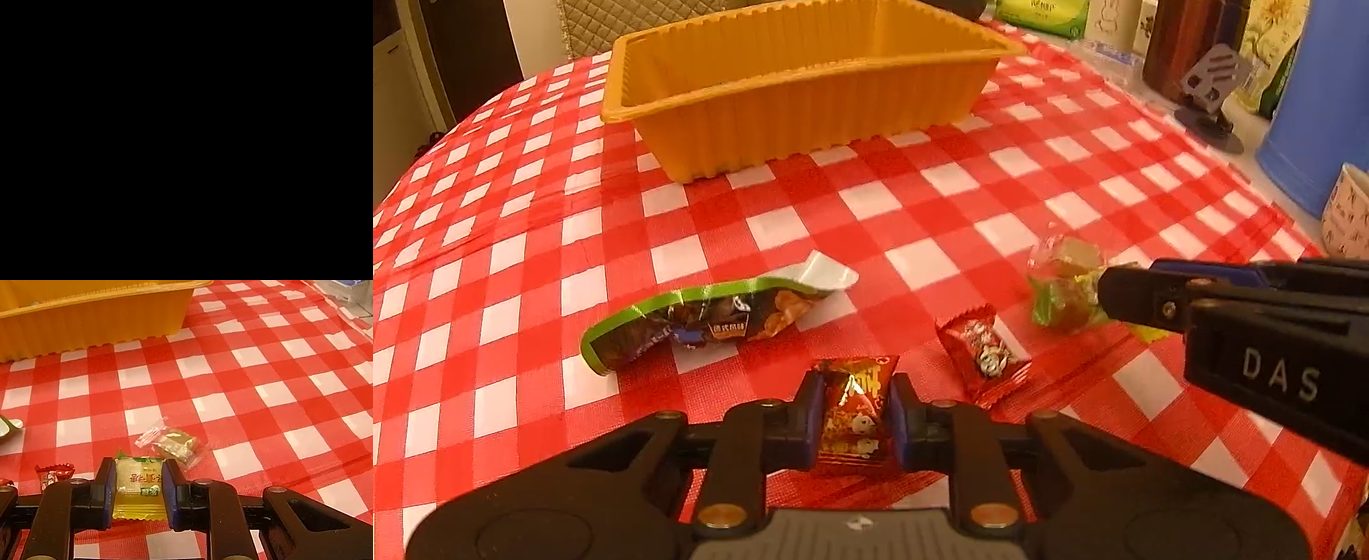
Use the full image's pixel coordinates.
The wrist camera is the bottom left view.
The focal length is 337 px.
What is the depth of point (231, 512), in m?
0.078
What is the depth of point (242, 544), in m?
0.064
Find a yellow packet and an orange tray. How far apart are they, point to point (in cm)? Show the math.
Yellow packet: at (139, 490), depth ≈ 12.9 cm
Orange tray: at (71, 308), depth ≈ 30.1 cm
Difference across the image ≈ 12.9 cm
Depth difference = 30.1 - 12.9 = 17.2 cm
Distance = sqrt(difference across the image^2 + depth difference^2) = sqrt(12.9^2 + 17.2^2) = 21.5 cm
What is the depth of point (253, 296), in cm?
40.1
